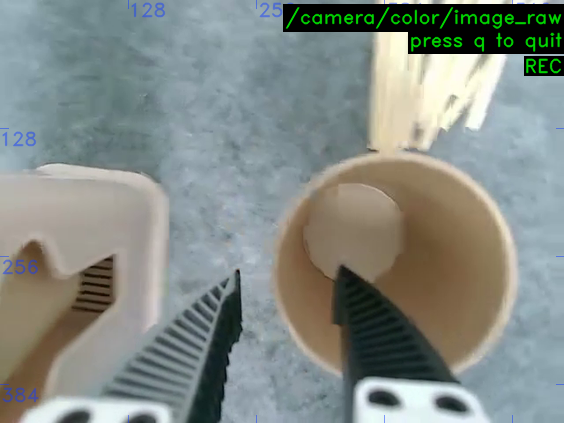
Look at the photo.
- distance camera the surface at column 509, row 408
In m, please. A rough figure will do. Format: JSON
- {"value_m": 0.21}
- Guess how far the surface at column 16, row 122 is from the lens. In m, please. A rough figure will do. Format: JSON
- {"value_m": 0.19}
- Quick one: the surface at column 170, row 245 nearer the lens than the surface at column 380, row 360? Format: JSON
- {"value": false}
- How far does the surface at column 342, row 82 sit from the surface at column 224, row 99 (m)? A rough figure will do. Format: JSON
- {"value_m": 0.05}
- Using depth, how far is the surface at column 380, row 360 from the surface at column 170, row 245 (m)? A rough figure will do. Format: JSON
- {"value_m": 0.13}
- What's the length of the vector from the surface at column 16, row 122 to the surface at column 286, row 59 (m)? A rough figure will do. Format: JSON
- {"value_m": 0.13}
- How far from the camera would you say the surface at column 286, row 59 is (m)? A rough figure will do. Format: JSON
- {"value_m": 0.18}
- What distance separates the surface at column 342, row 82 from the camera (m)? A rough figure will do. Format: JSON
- {"value_m": 0.18}
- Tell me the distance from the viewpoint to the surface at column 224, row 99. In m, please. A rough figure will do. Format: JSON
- {"value_m": 0.18}
